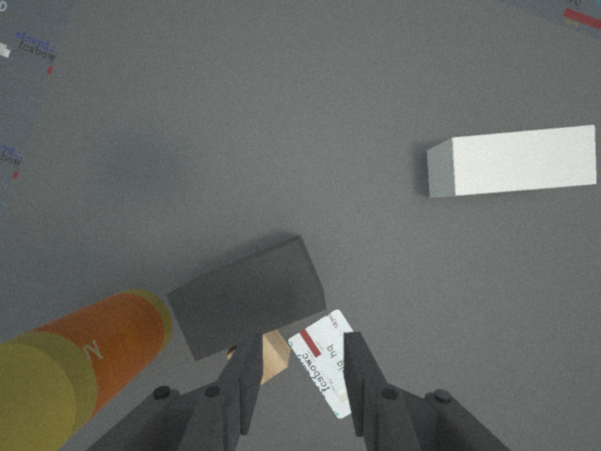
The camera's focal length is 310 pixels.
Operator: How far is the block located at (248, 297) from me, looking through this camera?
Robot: It's roughly 219 mm from the lens.
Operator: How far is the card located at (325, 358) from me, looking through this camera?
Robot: It's roughly 272 mm from the lens.
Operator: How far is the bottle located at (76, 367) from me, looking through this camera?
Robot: It's roughly 171 mm from the lens.
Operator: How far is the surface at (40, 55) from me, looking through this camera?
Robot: It's roughly 1079 mm from the lens.
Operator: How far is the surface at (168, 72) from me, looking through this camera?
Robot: It's roughly 265 mm from the lens.
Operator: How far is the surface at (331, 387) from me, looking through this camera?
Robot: It's roughly 273 mm from the lens.
